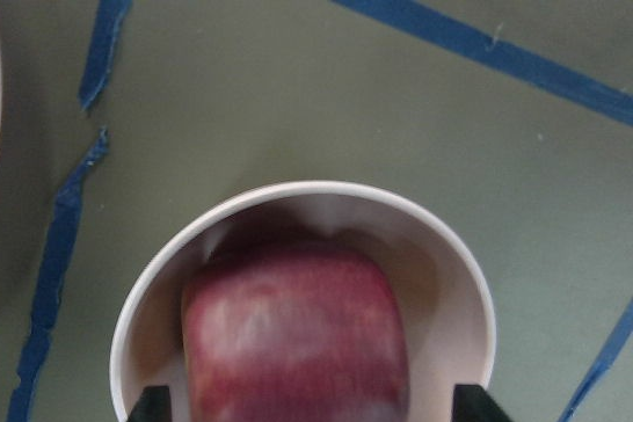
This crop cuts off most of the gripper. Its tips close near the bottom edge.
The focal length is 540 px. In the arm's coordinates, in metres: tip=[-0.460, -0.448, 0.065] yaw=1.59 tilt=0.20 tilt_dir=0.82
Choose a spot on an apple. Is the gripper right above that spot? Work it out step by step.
Apple: at (293, 342)
Where the gripper would land: (310, 407)
Error right in the image ~ -0.005 m
Error up in the image ~ 0.021 m
Image right, in the arm's axes = (cos(yaw), sin(yaw)) = (cos(1.59), sin(1.59)) = (-0.019, 1.000)
Image up, in the arm's axes = (-sin(yaw), cos(yaw)) = (-1.000, -0.019)
Move = error right * image right + error up * image up = -0.005 * (-0.019, 1.000) + 0.021 * (-1.000, -0.019) = (-0.021, -0.005) m
New position = tip + move = (-0.460, -0.448) + (-0.021, -0.005) = (-0.481, -0.453) m
Length of the move = sqrt((-0.021)**2 + (-0.005)**2) = 0.022 m
Lined up (within 0.02 m)? 0.022 >= 0.02, so no
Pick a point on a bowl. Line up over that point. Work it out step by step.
Bowl: at (438, 283)
Where the gripper would land: (310, 407)
Error right in the image ~ 0.049 m
Error up in the image ~ 0.026 m
Image right, in the arm's axes = (cos(yaw), sin(yaw)) = (cos(1.59), sin(1.59)) = (-0.019, 1.000)
Image up, in the arm's axes = (-sin(yaw), cos(yaw)) = (-1.000, -0.019)
Move = error right * image right + error up * image up = 0.049 * (-0.019, 1.000) + 0.026 * (-1.000, -0.019) = (-0.027, 0.049) m
New position = tip + move = (-0.460, -0.448) + (-0.027, 0.049) = (-0.487, -0.399) m
Length of the move = sqrt((-0.027)**2 + 0.049**2) = 0.056 m
Lined up before the move (within 0.02 m)? 0.056 >= 0.02, so no
